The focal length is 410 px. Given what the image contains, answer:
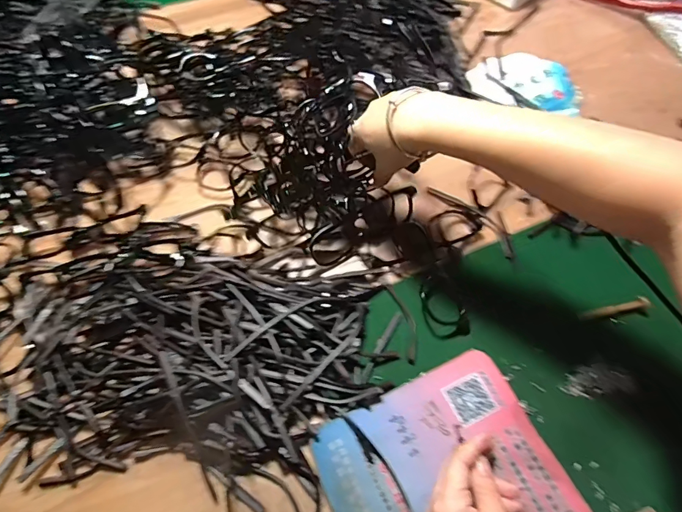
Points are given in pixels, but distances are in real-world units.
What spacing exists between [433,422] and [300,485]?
5.25 inches

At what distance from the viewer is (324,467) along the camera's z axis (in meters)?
0.354

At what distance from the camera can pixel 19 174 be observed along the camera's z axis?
1.594ft

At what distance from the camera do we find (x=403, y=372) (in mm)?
407

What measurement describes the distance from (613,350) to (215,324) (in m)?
0.400

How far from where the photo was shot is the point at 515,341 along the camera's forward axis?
0.421 m

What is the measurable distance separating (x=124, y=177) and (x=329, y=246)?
0.887ft

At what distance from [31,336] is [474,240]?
1.574ft

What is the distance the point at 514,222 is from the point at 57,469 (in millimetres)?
525

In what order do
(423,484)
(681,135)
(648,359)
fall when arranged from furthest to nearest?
1. (681,135)
2. (648,359)
3. (423,484)

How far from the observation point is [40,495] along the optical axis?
0.369 m

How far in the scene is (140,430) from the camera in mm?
374

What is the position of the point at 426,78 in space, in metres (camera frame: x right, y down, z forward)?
(0.120, -0.249, 0.586)

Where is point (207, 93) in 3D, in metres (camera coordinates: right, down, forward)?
(-0.172, -0.210, 0.547)

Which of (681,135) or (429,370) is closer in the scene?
(429,370)

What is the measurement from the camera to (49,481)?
0.368 meters

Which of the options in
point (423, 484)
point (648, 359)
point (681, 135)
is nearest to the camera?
point (423, 484)

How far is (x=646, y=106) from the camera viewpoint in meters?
0.576

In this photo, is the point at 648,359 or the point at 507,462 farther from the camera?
the point at 648,359

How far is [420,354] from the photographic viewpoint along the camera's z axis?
1.358ft

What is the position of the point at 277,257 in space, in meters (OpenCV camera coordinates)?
(-0.071, 0.002, 0.466)

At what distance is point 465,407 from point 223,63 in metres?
0.505

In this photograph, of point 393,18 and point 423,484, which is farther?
point 393,18
